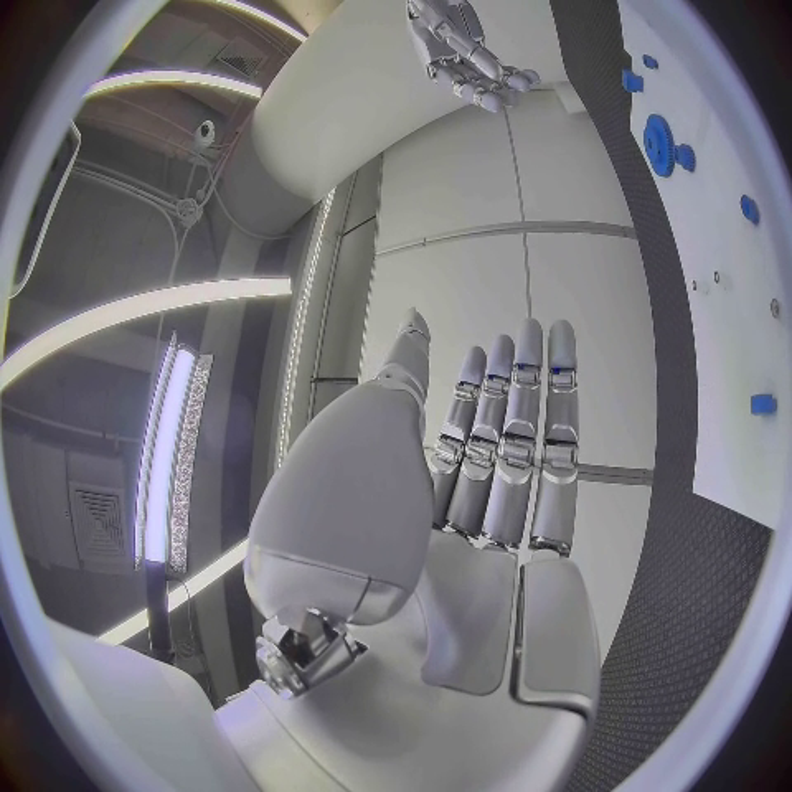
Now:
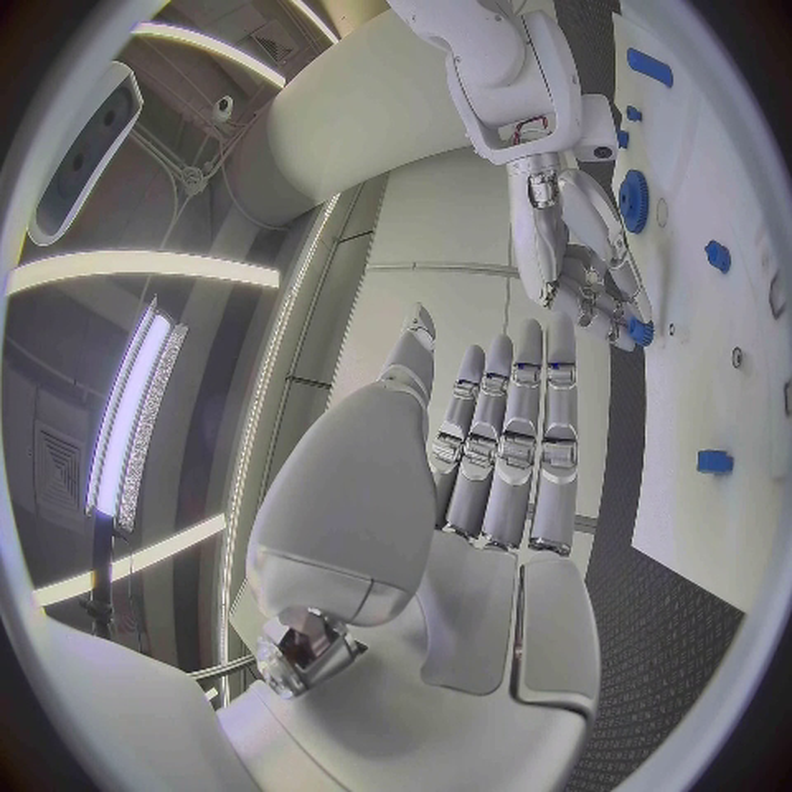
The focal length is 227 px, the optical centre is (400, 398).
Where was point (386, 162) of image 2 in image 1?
[379, 143]
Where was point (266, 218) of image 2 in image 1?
[267, 229]
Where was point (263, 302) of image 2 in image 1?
[278, 312]
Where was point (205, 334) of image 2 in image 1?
[225, 357]
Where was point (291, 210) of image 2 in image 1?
[290, 215]
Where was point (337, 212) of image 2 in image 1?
[336, 205]
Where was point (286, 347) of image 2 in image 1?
[307, 351]
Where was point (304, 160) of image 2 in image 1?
[295, 162]
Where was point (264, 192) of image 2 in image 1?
[261, 204]
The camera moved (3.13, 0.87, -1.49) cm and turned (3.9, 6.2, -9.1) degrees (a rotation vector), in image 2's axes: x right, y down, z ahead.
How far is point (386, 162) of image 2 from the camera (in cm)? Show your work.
Same point in image 1: (379, 143)
Lens distortion: too large to triangulate
Depth by eye: about 101.8 cm
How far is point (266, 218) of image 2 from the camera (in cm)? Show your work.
Same point in image 1: (267, 229)
Lens distortion: too large to triangulate
Depth by eye: about 124.8 cm
